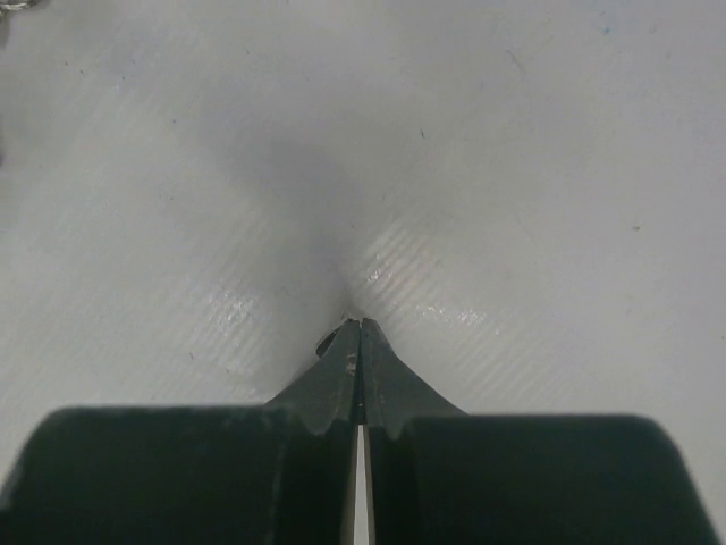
point <289, 343> depth (from camera) = 17.3 centimeters
closest between point <469, 65> and point <631, 370> = Point <469, 65>
point <469, 227> depth estimate = 17.2 centimeters
distance between point <385, 416> and point <677, 159> = 17.6 centimeters
closer: point <456, 368> or point <385, 416> = Point <385, 416>
range to point <677, 159> = 17.7 centimeters
